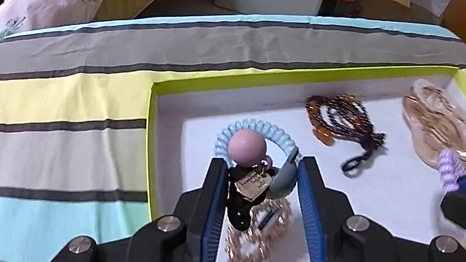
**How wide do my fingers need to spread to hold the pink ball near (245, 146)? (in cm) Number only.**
1.5

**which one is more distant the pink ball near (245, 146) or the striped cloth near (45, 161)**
striped cloth

